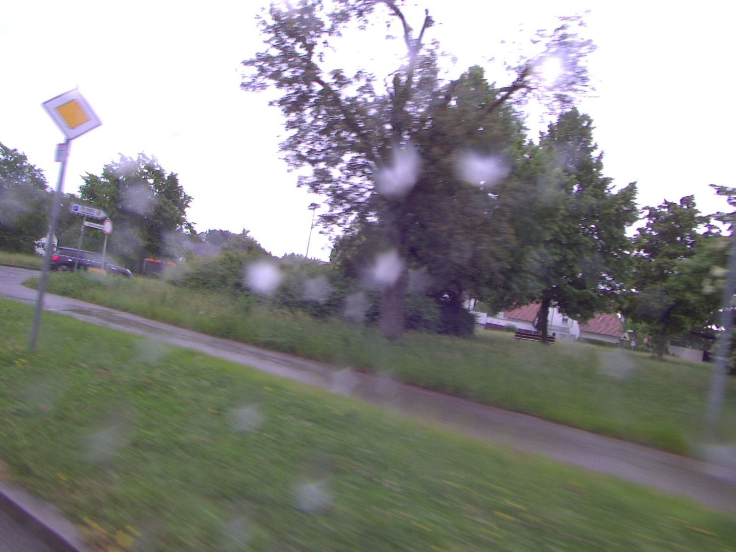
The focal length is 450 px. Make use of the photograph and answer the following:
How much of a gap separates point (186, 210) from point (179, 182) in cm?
292

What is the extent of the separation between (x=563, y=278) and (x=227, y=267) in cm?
1423

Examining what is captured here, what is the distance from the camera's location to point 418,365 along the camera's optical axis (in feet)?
24.0

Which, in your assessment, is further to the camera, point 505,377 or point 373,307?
point 373,307

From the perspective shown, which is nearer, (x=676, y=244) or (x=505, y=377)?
(x=505, y=377)

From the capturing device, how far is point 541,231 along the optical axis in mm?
14440

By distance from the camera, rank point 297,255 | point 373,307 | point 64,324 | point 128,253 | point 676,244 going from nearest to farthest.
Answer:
point 64,324 < point 373,307 < point 297,255 < point 676,244 < point 128,253

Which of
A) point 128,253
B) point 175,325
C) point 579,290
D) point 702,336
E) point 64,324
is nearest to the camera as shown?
point 64,324

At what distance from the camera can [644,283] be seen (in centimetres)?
2774

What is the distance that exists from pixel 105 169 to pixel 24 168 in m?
5.50

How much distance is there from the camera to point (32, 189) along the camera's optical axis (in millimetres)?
33744

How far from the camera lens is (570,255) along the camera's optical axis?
63.5 feet

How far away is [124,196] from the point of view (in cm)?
3202

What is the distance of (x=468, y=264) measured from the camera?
30.5 feet

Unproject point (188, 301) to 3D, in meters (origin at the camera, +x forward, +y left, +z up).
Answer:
(11.36, 4.50, -0.61)

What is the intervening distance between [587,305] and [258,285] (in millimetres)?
16114

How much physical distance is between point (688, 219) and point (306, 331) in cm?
2573

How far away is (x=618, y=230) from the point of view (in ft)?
65.7

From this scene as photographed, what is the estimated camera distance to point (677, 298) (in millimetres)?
25121

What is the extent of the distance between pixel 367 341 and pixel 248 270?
21.6 ft

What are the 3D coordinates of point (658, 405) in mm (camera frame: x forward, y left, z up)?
(6341, -4090, -1752)

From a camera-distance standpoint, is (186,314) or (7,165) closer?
(186,314)

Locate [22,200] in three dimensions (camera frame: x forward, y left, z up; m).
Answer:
(34.27, 25.90, 5.40)
